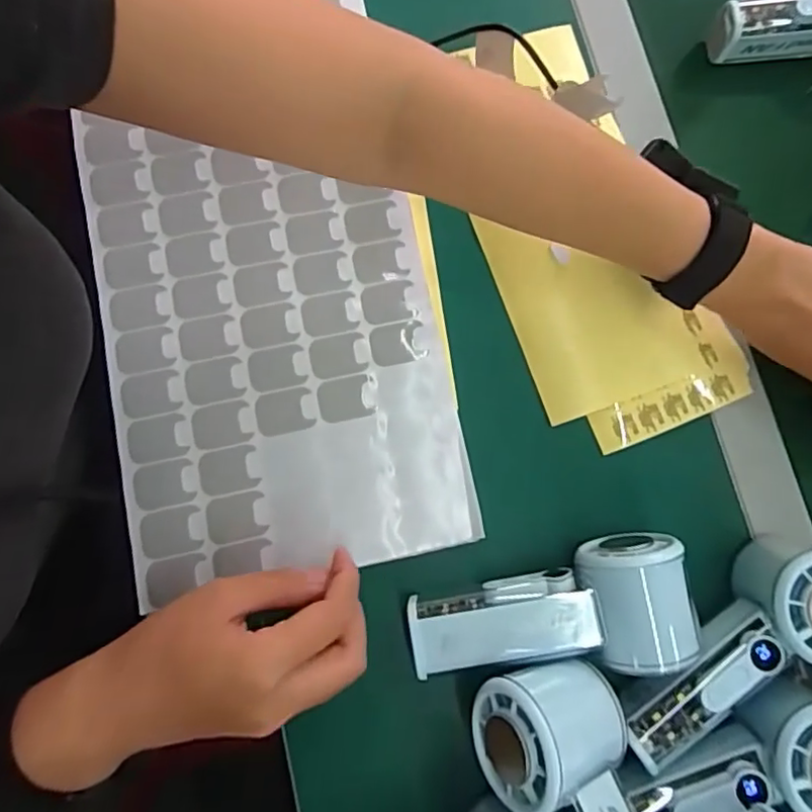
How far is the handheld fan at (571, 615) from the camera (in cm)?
32.5
